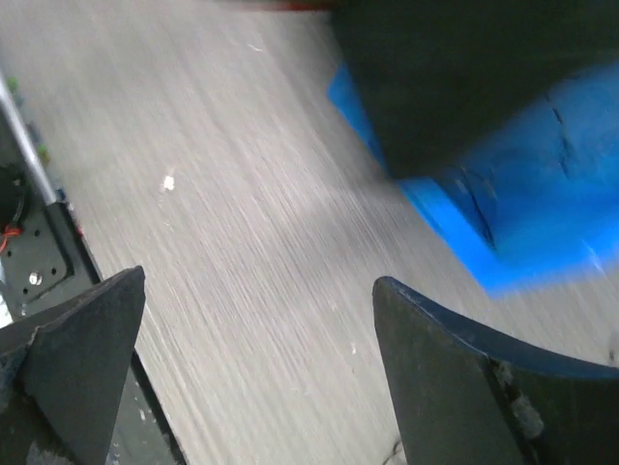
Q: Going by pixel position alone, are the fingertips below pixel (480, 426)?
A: No.
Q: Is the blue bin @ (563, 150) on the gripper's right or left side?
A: For the blue bin @ (563, 150), it's right.
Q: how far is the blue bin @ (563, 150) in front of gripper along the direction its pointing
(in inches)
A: 4.5 in or so.
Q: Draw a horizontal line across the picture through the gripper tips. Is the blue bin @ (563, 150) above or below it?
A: The blue bin @ (563, 150) appears above the gripper tips in the picture.
